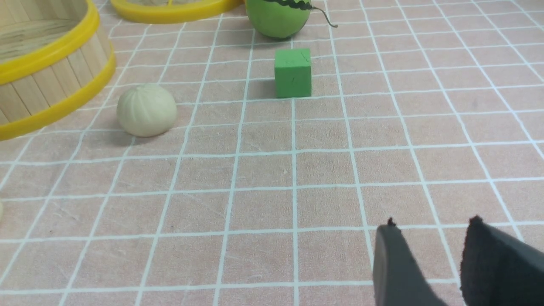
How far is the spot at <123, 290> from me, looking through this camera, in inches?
Maybe 9.7 inches.
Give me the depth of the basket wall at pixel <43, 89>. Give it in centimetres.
Around 36.2 centimetres.
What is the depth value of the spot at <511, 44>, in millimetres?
422 millimetres, roughly.
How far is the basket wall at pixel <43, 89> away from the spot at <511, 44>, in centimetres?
Just about 48.1 centimetres.
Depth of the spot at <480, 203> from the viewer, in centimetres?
Roughly 27.3 centimetres.
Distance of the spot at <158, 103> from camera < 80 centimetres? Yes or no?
yes
